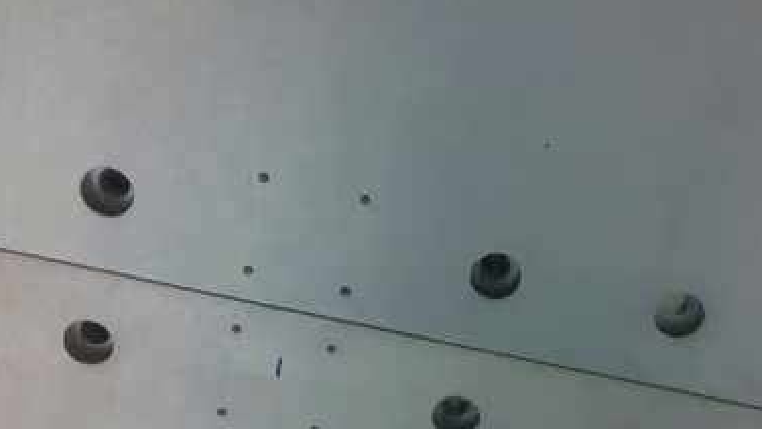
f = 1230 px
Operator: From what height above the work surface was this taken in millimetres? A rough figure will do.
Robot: 410 millimetres
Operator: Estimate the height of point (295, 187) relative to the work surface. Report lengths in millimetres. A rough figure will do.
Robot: 0 millimetres
